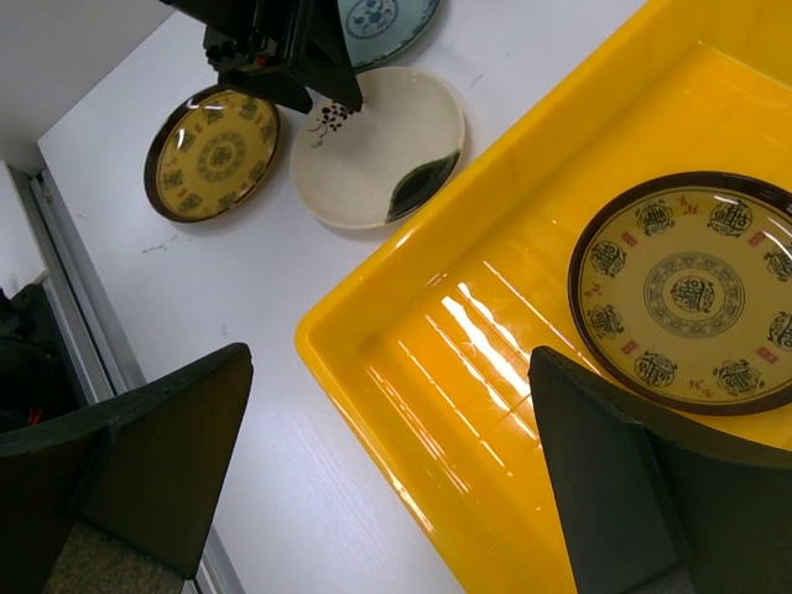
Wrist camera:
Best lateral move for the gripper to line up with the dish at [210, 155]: left.
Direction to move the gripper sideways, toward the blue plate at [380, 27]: left.
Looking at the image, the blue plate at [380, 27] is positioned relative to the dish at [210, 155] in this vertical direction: up.
